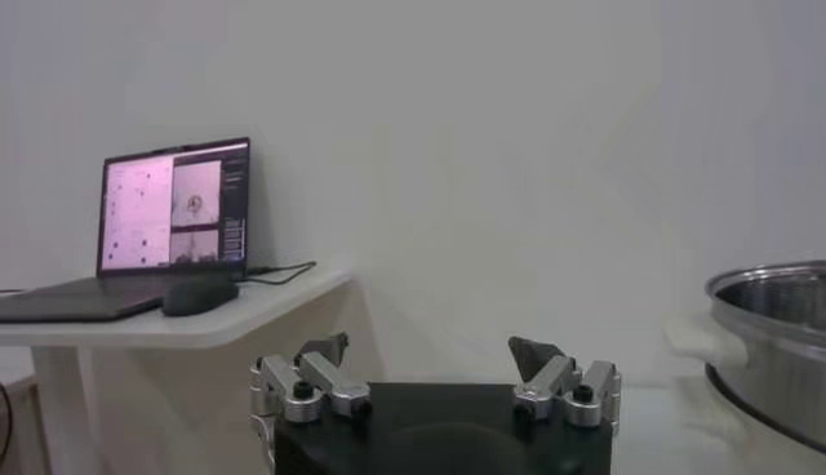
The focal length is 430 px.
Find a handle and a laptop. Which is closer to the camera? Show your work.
Handle: pixel (701, 340), depth ~ 31.8 cm
Laptop: pixel (176, 190), depth ~ 80.5 cm
Compare the depths: 31.8 < 80.5
Closer: handle
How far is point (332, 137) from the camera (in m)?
0.748
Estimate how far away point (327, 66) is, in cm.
73.7
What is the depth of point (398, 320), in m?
0.750
